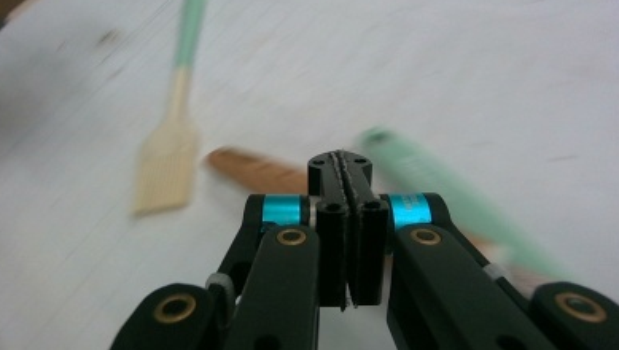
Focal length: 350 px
In the comparison between pixel <435, 42> and pixel <350, 183>, the closer to the camera is pixel <350, 183>.
Along the camera's viewing axis, pixel <45, 276> is 7 inches out.
The camera sees pixel <252, 161> at a depth of 6 inches.
The photo places pixel <587, 260> at a depth of 4 inches.
Pixel <583, 108> is at a depth of 5 inches.
The distance from the camera to pixel <459, 145> is 5 inches.
